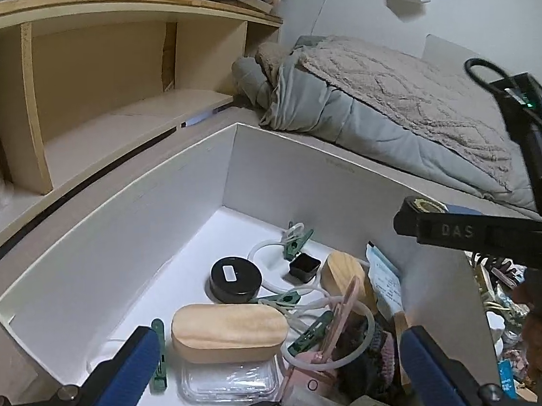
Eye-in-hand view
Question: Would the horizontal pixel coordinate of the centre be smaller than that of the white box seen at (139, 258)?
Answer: no

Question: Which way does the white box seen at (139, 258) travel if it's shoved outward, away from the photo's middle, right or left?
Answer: left

